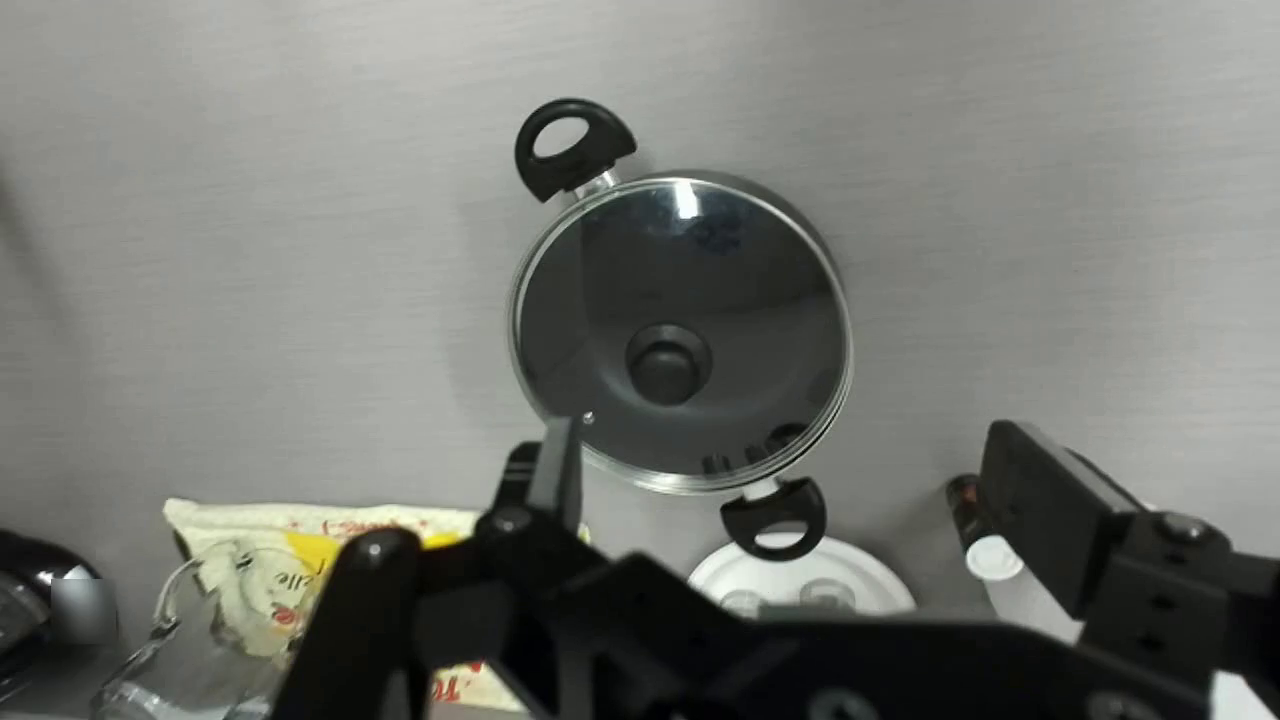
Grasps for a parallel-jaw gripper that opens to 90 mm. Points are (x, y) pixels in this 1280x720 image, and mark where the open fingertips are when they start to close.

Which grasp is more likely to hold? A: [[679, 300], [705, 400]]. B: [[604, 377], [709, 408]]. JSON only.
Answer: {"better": "A", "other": "slips"}

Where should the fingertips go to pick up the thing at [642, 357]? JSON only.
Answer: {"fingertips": [[616, 334], [724, 371]]}

